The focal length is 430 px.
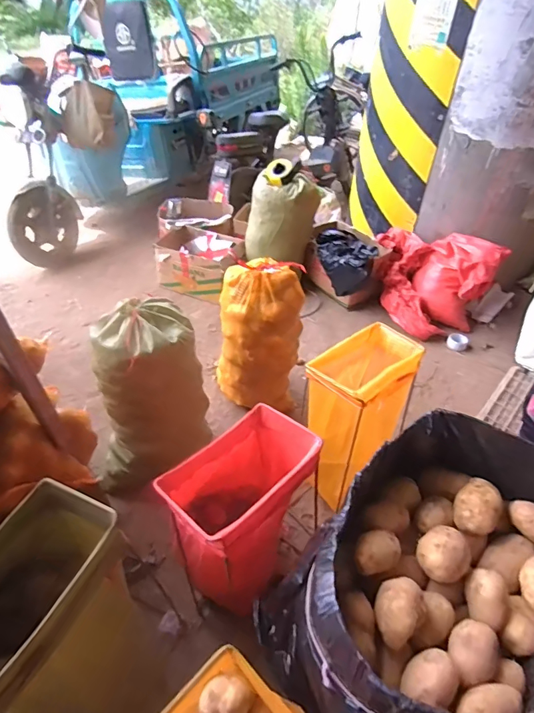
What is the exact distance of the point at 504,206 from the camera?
224.8cm

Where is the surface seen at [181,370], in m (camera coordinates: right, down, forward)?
(-0.268, 0.045, 1.357)

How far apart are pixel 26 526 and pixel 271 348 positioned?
971 millimetres

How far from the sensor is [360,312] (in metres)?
2.427

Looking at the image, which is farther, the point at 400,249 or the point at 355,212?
the point at 355,212

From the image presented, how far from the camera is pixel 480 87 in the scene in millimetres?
1963

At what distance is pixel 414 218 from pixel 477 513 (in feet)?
6.649

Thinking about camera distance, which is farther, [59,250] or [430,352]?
[59,250]

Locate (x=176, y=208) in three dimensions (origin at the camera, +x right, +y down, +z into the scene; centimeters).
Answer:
(-55.0, -90.0, 264.1)

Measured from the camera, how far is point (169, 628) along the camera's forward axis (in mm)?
1238

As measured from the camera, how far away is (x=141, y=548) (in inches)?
57.28

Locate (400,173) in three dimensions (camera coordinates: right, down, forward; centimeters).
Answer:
(74.0, -101.3, 239.9)

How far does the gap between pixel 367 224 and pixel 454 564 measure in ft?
7.224

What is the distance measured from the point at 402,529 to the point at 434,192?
2.065 meters

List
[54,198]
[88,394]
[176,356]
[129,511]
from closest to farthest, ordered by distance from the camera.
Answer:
[176,356] → [129,511] → [88,394] → [54,198]

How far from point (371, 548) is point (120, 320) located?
92.4 centimetres

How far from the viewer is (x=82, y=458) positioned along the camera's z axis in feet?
4.274

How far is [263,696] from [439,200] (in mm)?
2360

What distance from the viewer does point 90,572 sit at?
0.766 m

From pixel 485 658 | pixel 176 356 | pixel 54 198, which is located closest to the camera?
pixel 485 658

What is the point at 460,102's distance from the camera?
6.629ft

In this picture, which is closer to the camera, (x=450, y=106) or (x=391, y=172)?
(x=450, y=106)

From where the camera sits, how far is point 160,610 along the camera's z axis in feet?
4.127
